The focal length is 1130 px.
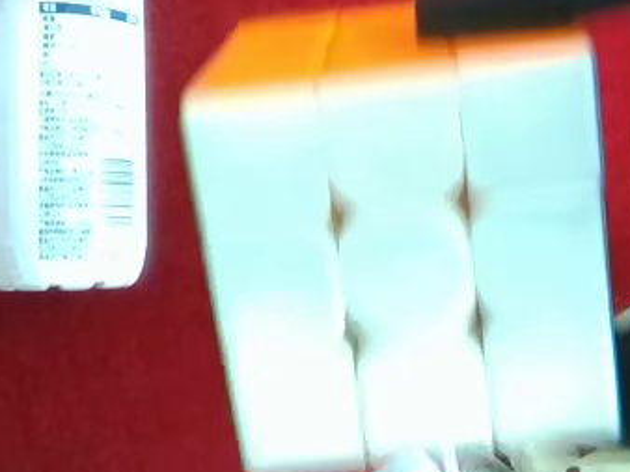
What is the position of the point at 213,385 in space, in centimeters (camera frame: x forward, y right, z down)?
(42.5, -3.7, 5.5)

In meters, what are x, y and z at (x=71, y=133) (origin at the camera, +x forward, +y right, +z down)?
(0.341, -0.071, -0.030)

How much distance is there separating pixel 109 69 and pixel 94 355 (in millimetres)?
104

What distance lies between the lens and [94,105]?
1.125 ft

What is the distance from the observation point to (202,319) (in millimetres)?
422

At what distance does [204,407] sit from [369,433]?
27.6 cm

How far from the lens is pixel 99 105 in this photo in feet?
1.128

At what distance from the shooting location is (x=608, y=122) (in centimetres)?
57.5

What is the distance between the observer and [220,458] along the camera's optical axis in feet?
1.399

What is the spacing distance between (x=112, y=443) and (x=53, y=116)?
0.122m

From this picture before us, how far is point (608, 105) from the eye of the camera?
575 millimetres

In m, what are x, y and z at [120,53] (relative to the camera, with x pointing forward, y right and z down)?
(0.347, -0.058, -0.055)

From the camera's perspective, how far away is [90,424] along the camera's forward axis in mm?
394

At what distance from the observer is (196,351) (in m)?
0.420

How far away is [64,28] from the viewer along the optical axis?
1.112 feet
